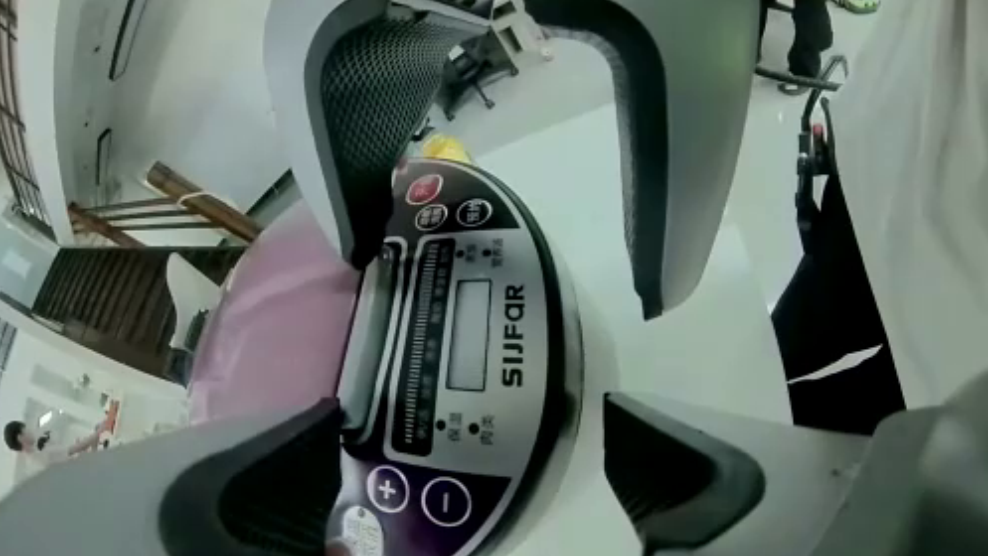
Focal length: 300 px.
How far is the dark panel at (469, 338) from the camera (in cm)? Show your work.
Real size ≈ 3.9 cm
Opposite edges: (464, 390), (475, 280)
Size in pixels = √((475 - 464)² + (390 - 280)²) = 111 px
Depth = focal length · real size / size in pixels = 300 · 3.9 / 111 = 10.5 cm
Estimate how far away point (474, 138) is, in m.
2.025
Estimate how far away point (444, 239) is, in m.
0.127
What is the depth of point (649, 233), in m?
0.087
